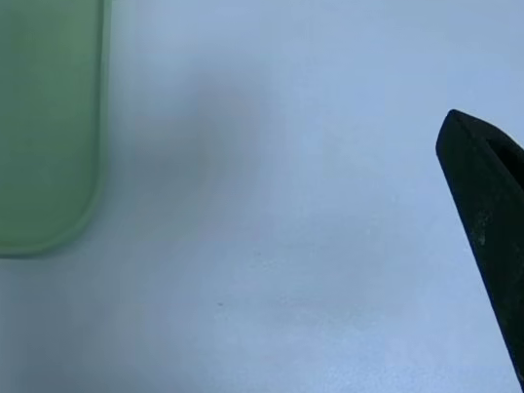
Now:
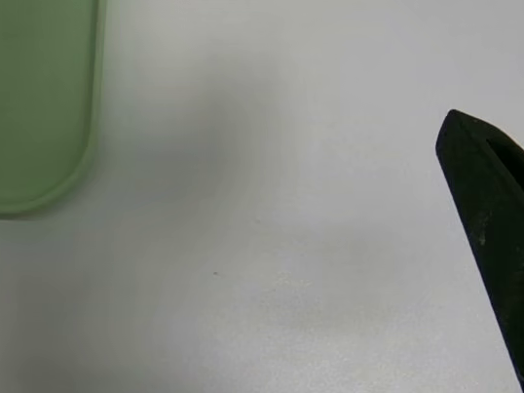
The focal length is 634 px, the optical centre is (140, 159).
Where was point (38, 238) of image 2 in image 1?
[52, 275]
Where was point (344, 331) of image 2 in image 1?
[345, 354]
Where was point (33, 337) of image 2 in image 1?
[50, 370]
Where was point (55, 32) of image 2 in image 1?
[61, 79]
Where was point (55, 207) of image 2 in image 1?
[66, 245]
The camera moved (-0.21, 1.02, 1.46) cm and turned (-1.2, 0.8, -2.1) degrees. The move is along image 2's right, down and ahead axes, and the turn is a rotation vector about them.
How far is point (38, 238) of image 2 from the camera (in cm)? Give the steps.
Match in image 1: (52, 275)
Lens distortion: small
Corrected for the turn = (52, 275) rotated by (1.2, -0.8, 2.1) degrees = (39, 258)
Shift in y = 258 - 238 = 20 px
Pixels from centre = 258 - 159 = 99 px
Depth = (focal length · move down - pixels from centre · move ahead) / shift = (634 · 1.02 - 99 · 1.46) / 20 = (646.68 - 144.54) / 20 = 502.14 / 20 = 25.1 cm
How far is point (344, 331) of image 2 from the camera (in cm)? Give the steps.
Match in image 1: (345, 354)
Lens distortion: small
Corrected for the turn = (345, 354) rotated by (1.2, -0.8, 2.1) degrees = (327, 346)
Shift in x = 327 - 344 = -17 px
Pixels from centre = 327 - 140 = 187 px
Depth = (focal length · move right - pixels from centre · move ahead) / shift = (634 · (-0.21) - 187 · 1.46) / (-17) = (-133.14 - 273.02) / (-17) = -406.16 / (-17) = 23.9 cm
